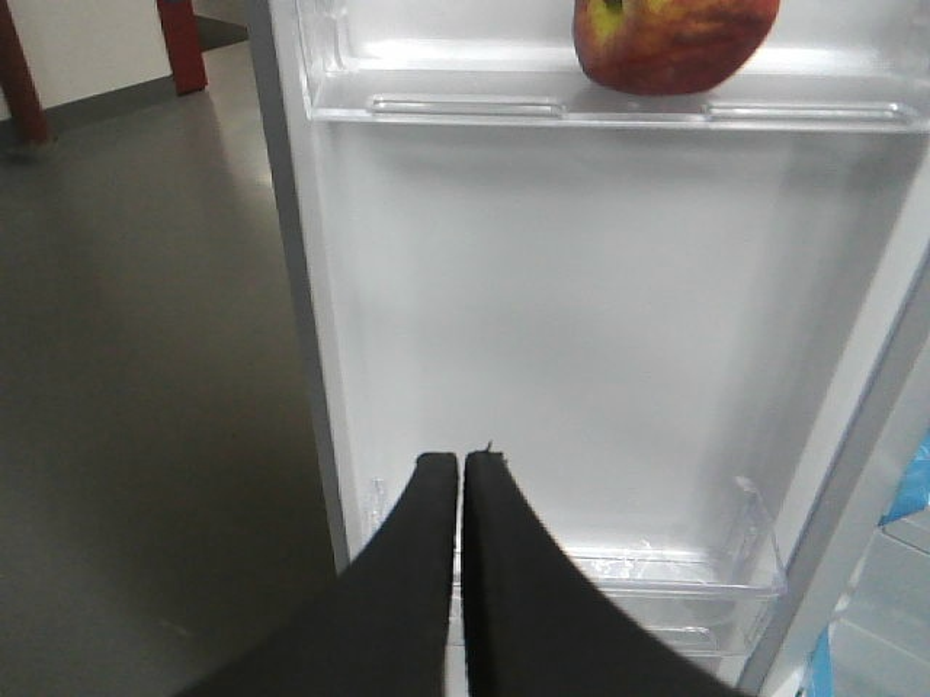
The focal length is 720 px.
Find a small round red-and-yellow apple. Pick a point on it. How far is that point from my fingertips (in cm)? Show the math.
Where the fingertips would meet: pixel (465, 502), depth ≈ 12.0 cm
Small round red-and-yellow apple: pixel (637, 47), depth ≈ 26.9 cm
Ahead = object depth − fingertip depth = 26.9 − 12.0 = 14.9 cm
Right of the fingertips ≈ 6.4 cm
Down from the fingertips ≈ -13.3 cm
Total distance = √(ahead² + right² + down²) = √(14.9² + 6.4² + (-13.3)²) = 21.0 cm
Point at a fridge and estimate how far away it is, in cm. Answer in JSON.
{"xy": [657, 296], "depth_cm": 42.4}
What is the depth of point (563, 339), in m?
0.446
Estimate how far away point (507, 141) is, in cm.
36.7
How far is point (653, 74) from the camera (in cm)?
27.6
